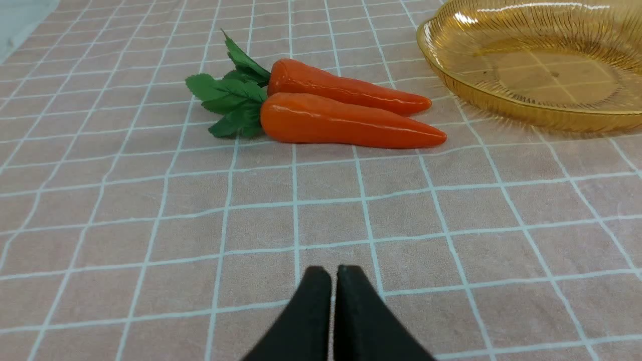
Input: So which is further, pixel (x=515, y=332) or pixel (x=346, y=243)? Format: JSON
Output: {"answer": "pixel (x=346, y=243)"}
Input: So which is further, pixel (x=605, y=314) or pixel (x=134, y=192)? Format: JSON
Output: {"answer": "pixel (x=134, y=192)"}
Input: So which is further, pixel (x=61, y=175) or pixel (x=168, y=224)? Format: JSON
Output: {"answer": "pixel (x=61, y=175)"}
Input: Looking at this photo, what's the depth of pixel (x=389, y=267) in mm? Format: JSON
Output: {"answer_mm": 266}
